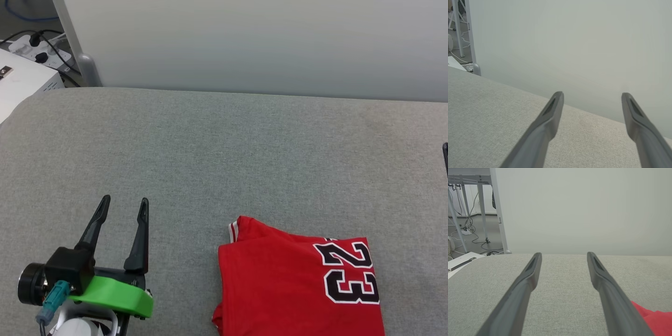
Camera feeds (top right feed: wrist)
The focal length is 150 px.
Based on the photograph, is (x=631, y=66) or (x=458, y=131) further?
(x=631, y=66)

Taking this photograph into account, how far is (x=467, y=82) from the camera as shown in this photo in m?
0.479

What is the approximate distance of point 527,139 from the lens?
0.240ft

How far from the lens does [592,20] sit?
46.8cm

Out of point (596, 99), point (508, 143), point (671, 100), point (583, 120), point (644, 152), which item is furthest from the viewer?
point (596, 99)

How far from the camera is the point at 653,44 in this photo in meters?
0.410

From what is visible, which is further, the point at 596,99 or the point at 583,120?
the point at 596,99

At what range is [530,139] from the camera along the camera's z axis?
7.3 cm

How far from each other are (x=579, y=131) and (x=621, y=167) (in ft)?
0.390

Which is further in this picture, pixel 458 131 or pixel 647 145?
pixel 458 131

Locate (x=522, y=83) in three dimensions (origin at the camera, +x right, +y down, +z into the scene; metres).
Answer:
(-0.174, -0.002, 0.735)

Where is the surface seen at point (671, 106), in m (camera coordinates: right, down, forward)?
(0.395, 0.083, 0.458)

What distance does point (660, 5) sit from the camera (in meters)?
0.363

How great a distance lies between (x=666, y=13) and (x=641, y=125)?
0.450 metres

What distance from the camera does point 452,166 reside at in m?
0.260

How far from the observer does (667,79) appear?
430 millimetres

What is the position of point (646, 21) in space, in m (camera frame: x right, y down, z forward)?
(0.256, -0.188, 0.396)

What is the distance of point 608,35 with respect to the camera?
46.3cm

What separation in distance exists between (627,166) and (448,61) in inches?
41.88

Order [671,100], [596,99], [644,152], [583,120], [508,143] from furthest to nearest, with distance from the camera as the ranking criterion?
[596,99] → [671,100] → [583,120] → [508,143] → [644,152]

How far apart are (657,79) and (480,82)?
0.567 m

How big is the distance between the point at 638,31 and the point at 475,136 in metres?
0.495

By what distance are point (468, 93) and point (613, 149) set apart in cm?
39.7
